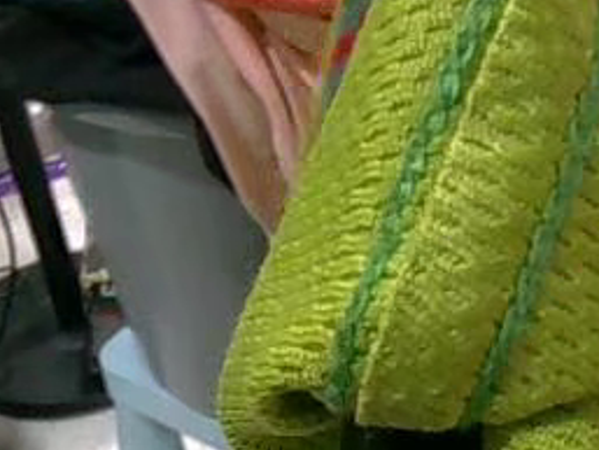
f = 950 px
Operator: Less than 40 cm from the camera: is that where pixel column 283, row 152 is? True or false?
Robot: false
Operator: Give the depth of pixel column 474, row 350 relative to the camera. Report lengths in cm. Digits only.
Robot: 5.9
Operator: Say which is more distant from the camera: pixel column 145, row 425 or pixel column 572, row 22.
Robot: pixel column 145, row 425
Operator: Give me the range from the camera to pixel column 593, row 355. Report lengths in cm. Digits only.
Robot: 5.9
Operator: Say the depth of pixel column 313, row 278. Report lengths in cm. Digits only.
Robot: 6.5
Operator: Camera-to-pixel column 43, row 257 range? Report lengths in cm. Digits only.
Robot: 121.2
